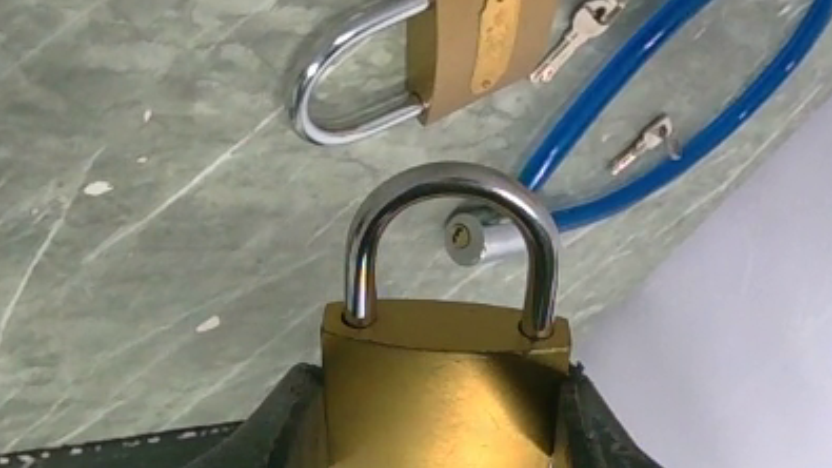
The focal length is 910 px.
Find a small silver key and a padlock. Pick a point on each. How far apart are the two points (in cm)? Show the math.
Small silver key: at (658, 135), depth ≈ 50.0 cm
Padlock: at (445, 369), depth ≈ 13.0 cm
Offset in the image plane ≈ 13.4 cm
Depth offset = 50.0 - 13.0 = 37.0 cm
Total distance = √(offset in the image plane² + depth offset²) = √(13.4² + 37.0²) = 39.4 cm
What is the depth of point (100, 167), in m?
0.262
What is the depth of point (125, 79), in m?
0.243
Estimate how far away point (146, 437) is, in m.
0.405
